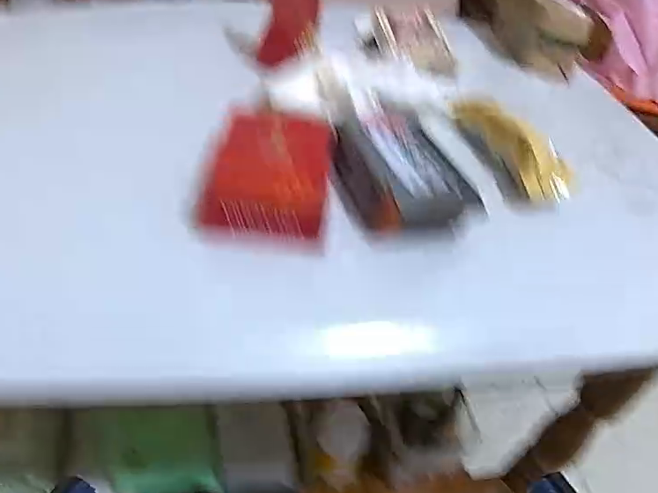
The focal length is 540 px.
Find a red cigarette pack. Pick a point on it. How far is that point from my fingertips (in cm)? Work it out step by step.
Where the fingertips would meet: pixel (309, 468), depth ≈ 13.1 cm
Red cigarette pack: pixel (269, 170), depth ≈ 23.5 cm
Ahead = object depth - fingertip depth = 23.5 - 13.1 = 10.4 cm
Right of the fingertips ≈ -1.9 cm
Down from the fingertips ≈ -10.5 cm
Distance = √(ahead² + right² + down²) = √(10.4² + (-1.9)² + (-10.5)²) = 14.9 cm
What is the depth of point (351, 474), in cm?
52.4
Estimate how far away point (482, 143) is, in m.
0.33
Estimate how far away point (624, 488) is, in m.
0.76
